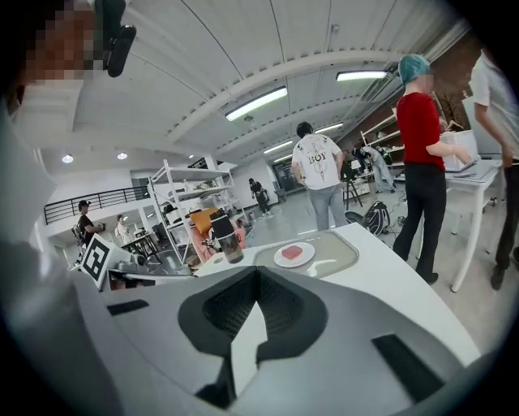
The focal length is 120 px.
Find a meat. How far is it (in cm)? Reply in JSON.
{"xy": [290, 252], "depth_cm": 43.8}
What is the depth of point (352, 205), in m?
2.554
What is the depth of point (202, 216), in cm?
185.6
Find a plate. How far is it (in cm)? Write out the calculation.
Position in the image: (309, 250)
Opposite edges: (274, 259), (315, 250)
Apparent span = sqrt((315 - 274)^2 + (259 - 250)^2) = 42 px
Physical span: about 16.0 cm
Depth = focal length * physical span / apparent span = 120 * 16.0 / 42 = 45.7 cm
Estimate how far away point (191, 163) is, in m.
6.601
